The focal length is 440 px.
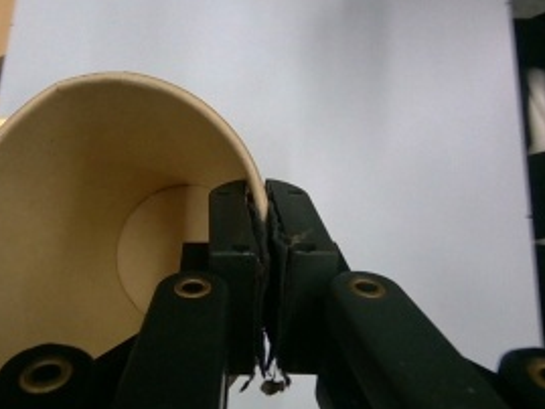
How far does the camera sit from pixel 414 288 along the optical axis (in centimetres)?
37.9

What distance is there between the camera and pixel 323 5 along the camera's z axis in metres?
0.443

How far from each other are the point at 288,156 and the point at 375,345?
0.350 metres

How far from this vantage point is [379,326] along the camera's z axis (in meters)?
0.067

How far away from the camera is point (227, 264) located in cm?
7.8

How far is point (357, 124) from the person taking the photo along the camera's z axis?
413mm

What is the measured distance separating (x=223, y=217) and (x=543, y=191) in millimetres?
395

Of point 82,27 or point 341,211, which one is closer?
point 341,211

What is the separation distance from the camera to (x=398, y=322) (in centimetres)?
6.8

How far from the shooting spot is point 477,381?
0.190 feet

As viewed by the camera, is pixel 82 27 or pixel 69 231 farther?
pixel 82 27

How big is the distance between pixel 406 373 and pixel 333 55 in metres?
0.408

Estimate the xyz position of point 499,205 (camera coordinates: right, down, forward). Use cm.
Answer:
(18.7, 0.1, 39.4)

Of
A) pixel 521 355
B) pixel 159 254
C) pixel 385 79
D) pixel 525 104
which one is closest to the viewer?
pixel 521 355

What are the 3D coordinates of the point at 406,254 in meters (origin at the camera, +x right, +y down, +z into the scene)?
(0.110, 0.042, 0.386)

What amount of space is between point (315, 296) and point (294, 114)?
35.0 centimetres

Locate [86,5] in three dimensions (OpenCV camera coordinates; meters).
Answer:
(-0.202, -0.217, 0.453)

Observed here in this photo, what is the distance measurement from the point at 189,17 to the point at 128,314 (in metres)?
0.366

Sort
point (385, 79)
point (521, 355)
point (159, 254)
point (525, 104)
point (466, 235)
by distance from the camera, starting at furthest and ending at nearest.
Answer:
point (525, 104)
point (385, 79)
point (466, 235)
point (159, 254)
point (521, 355)

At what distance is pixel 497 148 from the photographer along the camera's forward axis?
1.331ft

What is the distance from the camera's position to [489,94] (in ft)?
1.370

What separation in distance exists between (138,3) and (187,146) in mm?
386
